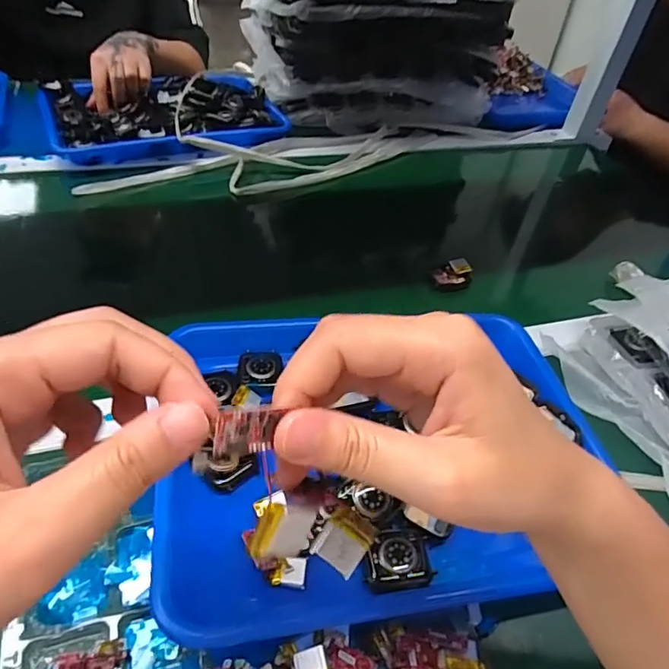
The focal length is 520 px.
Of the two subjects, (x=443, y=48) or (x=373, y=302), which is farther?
(x=373, y=302)

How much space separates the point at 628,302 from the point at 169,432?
0.45m

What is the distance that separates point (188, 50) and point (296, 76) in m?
0.28

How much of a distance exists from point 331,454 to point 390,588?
19.7cm

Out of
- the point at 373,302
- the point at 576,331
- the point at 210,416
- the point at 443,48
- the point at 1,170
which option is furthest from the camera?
the point at 373,302

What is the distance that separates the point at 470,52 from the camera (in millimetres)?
742

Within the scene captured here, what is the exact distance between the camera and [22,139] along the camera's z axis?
0.70 meters

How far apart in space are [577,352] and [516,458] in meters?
0.36

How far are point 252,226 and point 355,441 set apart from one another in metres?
0.80

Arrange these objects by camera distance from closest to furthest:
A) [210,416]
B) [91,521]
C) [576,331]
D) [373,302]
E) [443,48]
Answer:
[91,521], [210,416], [576,331], [443,48], [373,302]

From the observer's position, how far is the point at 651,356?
45.5 cm

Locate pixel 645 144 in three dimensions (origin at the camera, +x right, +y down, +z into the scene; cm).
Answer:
(57.1, -35.0, 95.6)

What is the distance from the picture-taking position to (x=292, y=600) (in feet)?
1.00

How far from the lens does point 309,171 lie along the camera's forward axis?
2.330ft

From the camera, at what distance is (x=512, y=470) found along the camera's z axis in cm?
16.7

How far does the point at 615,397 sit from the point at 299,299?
62.6cm

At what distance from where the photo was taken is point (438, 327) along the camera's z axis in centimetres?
16.8

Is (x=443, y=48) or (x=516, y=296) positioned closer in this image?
(x=443, y=48)

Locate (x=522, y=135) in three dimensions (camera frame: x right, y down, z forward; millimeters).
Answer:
(298, -315, 823)

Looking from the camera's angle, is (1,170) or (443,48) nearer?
(1,170)

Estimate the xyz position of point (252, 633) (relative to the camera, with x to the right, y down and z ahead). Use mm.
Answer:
(-45, 166, 289)

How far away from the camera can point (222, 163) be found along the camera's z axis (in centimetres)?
70.2

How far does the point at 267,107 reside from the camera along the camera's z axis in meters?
0.80
